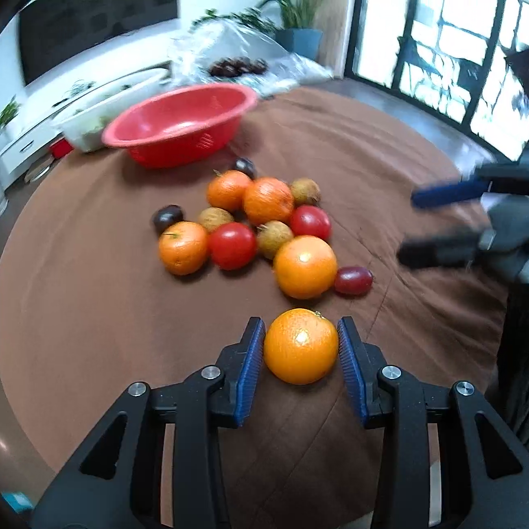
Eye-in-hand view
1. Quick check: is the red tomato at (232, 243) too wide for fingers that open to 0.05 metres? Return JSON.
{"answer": false}
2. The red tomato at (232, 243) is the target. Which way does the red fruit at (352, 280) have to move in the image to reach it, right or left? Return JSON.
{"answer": "left"}
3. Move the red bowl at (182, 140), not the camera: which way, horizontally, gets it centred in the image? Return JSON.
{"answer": "right"}
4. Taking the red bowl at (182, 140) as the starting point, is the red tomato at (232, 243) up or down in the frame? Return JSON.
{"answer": "down"}
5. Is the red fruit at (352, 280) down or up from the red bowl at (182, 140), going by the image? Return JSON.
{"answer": "down"}
